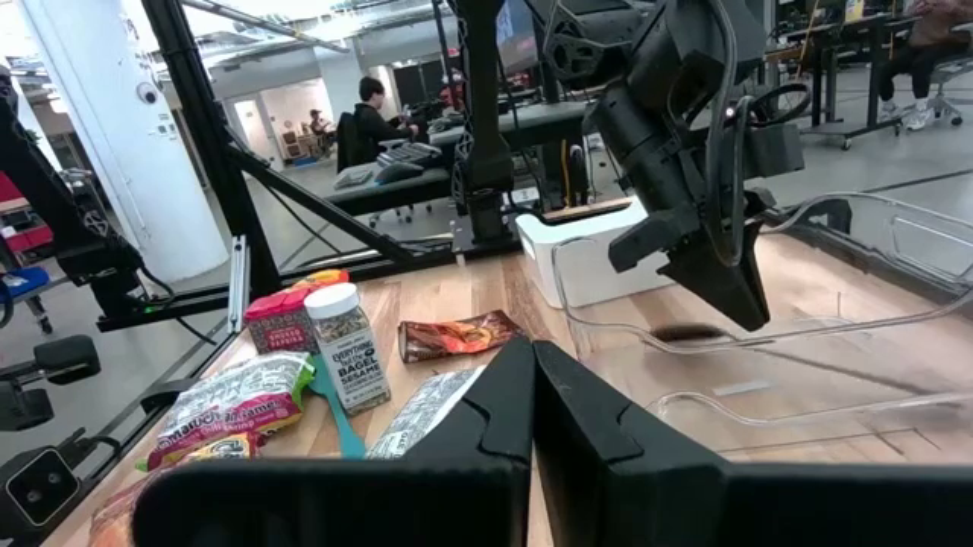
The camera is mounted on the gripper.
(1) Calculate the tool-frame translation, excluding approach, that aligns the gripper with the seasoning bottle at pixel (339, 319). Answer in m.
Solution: left: 0.133 metres / down: 0.121 metres
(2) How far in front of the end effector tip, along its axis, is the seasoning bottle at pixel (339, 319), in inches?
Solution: 10.8 inches
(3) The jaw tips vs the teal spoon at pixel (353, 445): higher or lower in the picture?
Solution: higher
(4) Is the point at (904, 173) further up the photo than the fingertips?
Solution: yes
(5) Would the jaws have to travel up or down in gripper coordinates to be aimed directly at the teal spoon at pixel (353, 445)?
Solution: down
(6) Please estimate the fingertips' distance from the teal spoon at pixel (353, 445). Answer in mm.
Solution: 330 millimetres
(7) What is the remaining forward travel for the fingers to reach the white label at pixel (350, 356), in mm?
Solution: 276 millimetres
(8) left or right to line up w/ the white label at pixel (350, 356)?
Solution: left
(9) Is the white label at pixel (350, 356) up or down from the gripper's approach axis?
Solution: down
